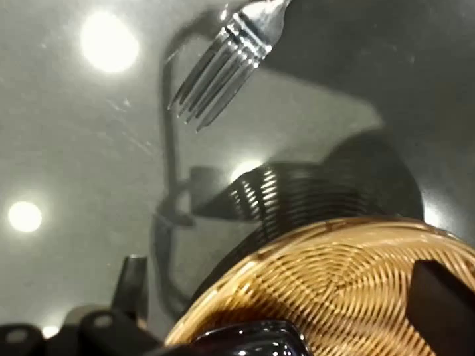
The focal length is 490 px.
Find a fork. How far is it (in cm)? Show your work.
Position in the image: (234, 56)
Opposite edges: (218, 34), (258, 66)
Size in pixels = sqrt((258 - 218)^2 + (66 - 34)^2) = 51 px
Physical size ≈ 2.6 cm
Distance = focal length * physical size / size in pixels = 490 * 2.6 / 51 = 25.0 cm
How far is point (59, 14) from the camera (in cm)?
24.5
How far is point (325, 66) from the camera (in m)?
0.247
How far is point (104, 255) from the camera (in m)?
0.308
